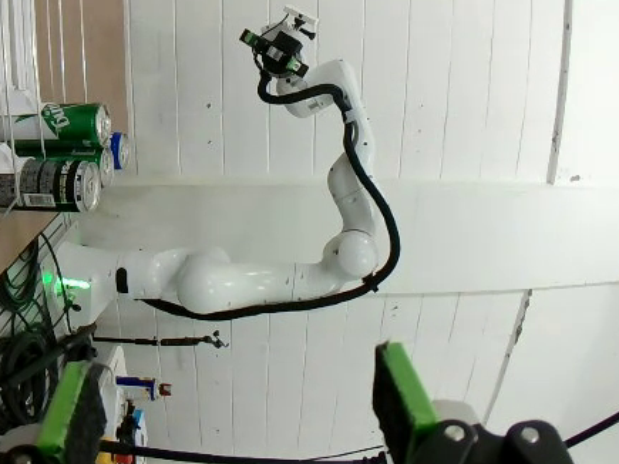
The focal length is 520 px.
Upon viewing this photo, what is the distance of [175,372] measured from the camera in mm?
2644

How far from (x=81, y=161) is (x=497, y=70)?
82.20 inches

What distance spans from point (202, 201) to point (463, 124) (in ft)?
3.98

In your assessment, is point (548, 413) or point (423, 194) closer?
point (423, 194)

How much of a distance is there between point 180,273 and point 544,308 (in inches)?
89.08

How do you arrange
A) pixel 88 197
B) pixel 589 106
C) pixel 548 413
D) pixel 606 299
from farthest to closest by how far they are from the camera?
pixel 548 413 > pixel 606 299 > pixel 589 106 > pixel 88 197

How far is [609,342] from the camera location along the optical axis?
2.81 meters

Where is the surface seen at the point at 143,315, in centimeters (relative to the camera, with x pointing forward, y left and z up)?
(235.0, 78.6, -40.4)

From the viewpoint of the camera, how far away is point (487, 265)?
250.4 cm

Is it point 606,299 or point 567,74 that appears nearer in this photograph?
point 567,74

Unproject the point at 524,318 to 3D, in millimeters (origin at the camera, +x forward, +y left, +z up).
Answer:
(2658, -1189, -478)

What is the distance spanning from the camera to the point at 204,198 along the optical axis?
219.5 cm

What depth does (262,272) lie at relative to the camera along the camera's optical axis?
3.556 ft

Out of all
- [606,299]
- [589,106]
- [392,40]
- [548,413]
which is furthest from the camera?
[548,413]

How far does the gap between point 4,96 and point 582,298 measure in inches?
114.67

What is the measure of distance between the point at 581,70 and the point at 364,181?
175.1 cm

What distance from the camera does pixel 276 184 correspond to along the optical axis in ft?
7.21

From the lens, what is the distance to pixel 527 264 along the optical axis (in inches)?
99.07

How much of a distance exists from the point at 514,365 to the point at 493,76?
1.64m

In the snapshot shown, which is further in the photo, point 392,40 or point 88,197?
point 392,40

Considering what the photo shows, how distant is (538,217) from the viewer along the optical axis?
7.919ft

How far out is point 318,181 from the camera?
7.369ft

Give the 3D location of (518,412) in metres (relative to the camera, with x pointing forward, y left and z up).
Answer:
(2.977, -1.349, -1.144)
